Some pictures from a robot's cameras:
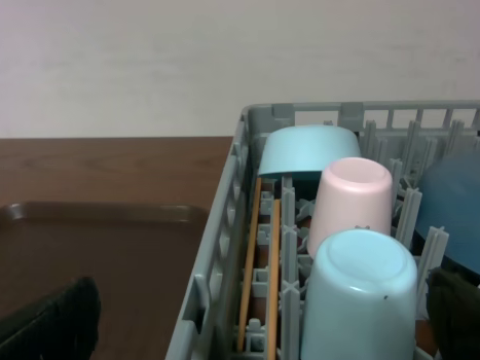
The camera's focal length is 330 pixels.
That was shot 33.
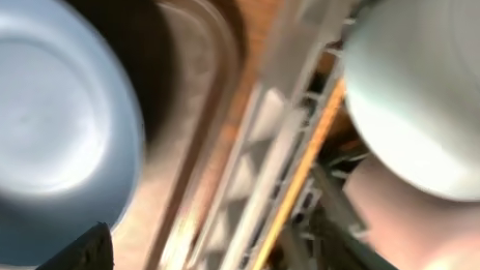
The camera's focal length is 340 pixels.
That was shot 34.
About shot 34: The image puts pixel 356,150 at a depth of 241 millimeters.
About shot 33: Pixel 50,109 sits 656 millimeters from the camera.
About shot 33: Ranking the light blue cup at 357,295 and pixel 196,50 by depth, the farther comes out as pixel 196,50.
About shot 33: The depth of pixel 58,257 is 368 millimeters.
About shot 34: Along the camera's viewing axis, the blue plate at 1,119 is 240 millimeters out.
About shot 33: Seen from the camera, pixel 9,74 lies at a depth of 633 millimeters.
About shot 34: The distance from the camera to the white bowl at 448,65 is 135 millimeters.
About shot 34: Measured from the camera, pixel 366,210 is 198 millimeters away.
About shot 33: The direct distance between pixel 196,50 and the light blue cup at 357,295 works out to 499 millimeters.
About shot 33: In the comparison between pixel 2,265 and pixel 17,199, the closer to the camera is pixel 2,265.
